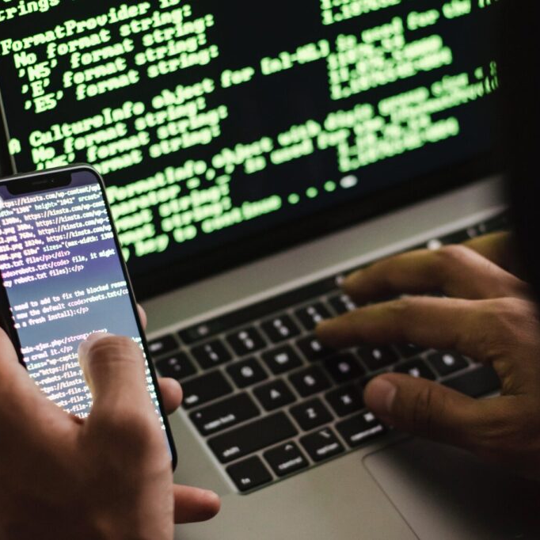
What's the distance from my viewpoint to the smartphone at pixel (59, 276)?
Approximately 568 mm.

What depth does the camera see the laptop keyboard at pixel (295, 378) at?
650 mm.

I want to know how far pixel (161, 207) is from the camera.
It's roughly 665 mm from the lens.

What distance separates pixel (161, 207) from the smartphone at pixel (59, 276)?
I get 107 mm.

